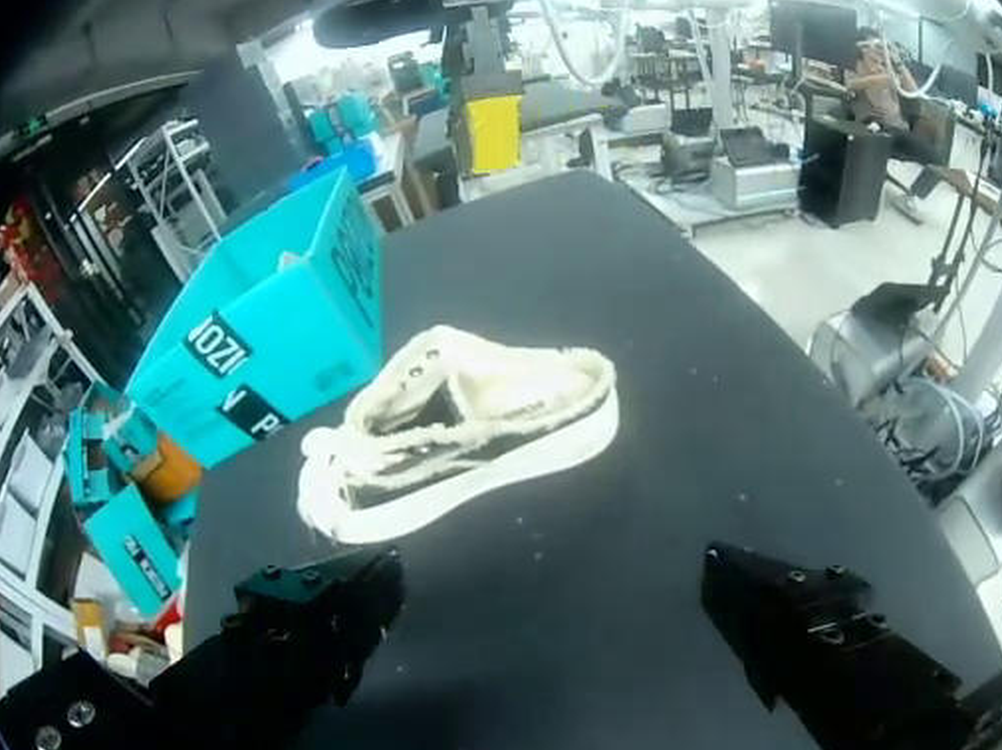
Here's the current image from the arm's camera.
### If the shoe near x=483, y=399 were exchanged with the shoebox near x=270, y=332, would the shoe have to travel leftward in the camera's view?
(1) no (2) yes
2

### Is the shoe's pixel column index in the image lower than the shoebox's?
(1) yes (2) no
2

